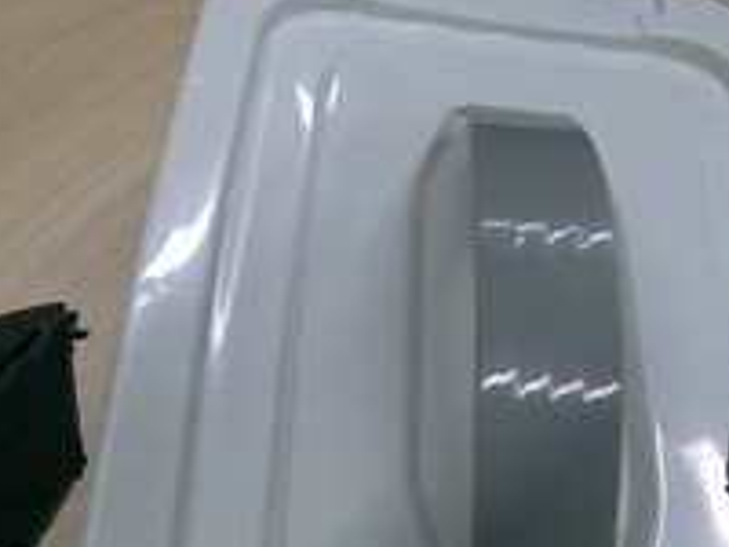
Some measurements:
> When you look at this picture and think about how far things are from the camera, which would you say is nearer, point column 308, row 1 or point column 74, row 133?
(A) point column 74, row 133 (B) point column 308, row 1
(B) point column 308, row 1
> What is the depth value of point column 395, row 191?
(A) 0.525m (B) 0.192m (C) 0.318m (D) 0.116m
(B) 0.192m
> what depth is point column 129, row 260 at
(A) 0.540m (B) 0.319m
(B) 0.319m
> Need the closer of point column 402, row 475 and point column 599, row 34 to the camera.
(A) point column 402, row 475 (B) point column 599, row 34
(A) point column 402, row 475
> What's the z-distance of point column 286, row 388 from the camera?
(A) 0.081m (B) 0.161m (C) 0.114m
(B) 0.161m
